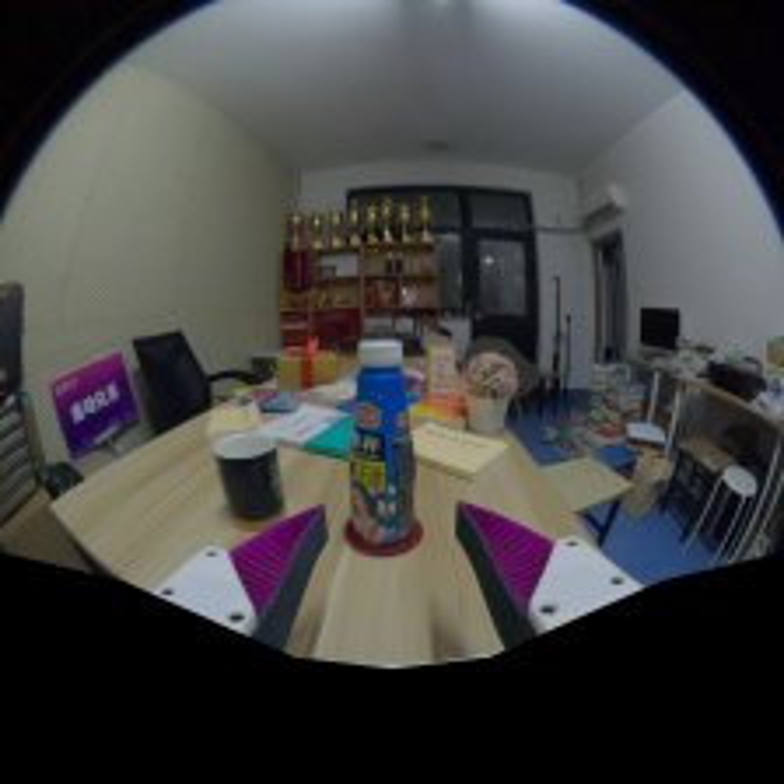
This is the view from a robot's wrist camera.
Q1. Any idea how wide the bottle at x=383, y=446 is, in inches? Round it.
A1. Approx. 2 inches

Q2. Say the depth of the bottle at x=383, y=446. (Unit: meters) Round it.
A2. Approx. 0.28 meters

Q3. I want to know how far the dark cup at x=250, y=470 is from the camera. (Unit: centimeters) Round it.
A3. Approx. 30 centimeters

